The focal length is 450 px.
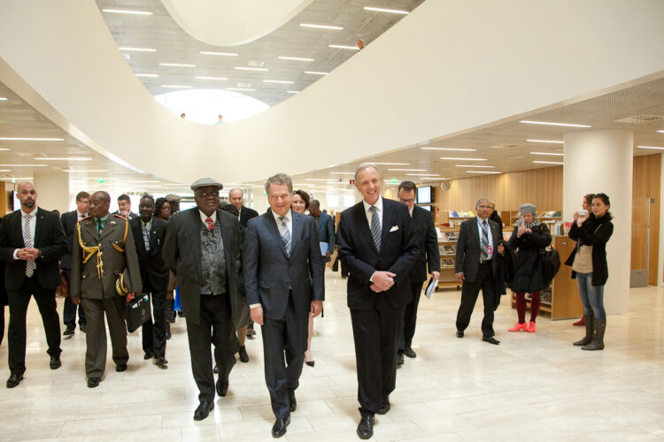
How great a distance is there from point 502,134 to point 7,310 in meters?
9.19

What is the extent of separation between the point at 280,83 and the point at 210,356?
63.5ft

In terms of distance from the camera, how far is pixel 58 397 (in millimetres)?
3971

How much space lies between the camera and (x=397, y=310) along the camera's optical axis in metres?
3.29

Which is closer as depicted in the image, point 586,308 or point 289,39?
point 586,308

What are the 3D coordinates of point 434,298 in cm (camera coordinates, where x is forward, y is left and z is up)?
(895, -203, -154)

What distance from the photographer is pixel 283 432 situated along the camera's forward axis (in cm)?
323

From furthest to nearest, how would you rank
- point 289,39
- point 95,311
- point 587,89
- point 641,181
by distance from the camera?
point 289,39, point 641,181, point 587,89, point 95,311

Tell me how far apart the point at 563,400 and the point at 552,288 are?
11.3 ft

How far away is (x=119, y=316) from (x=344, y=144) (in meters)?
8.86

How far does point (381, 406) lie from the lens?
3246 millimetres

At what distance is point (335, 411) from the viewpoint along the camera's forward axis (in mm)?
3635

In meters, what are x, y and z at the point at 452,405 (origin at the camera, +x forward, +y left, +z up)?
(3.77, -1.01, -1.55)

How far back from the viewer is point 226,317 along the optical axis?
3652 millimetres

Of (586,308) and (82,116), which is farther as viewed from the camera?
(82,116)

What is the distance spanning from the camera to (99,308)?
4.38 m

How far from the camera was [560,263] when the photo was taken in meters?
6.97

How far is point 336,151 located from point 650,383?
9769mm

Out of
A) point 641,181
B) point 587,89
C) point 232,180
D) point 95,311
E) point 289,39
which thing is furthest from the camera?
point 232,180

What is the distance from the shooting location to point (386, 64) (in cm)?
1010

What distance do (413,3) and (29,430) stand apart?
44.5ft

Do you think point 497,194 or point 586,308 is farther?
point 497,194

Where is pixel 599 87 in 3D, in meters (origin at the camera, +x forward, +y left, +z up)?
(5.12, -3.05, 1.52)
